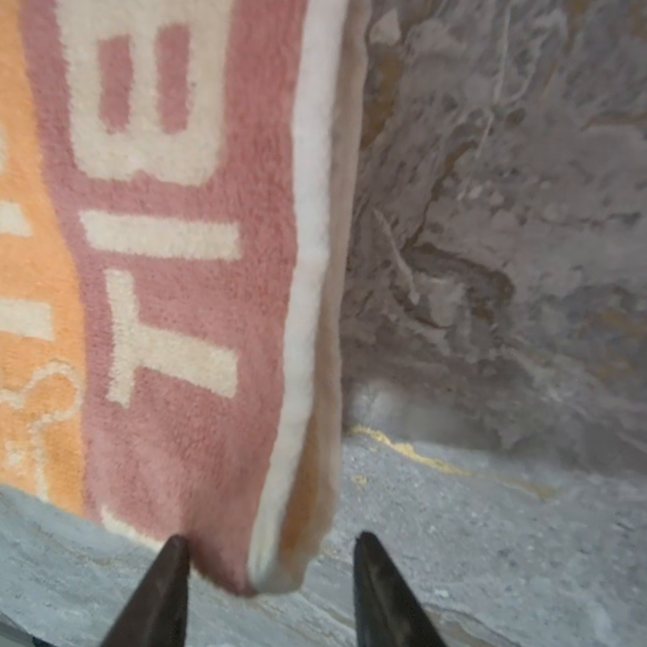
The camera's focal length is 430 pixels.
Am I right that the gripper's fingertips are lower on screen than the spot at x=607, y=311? yes
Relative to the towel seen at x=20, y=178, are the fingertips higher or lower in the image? lower
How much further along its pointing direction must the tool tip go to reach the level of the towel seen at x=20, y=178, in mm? approximately 40 millimetres
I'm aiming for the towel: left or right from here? left
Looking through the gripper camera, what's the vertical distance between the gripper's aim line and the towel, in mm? up by 69 millimetres
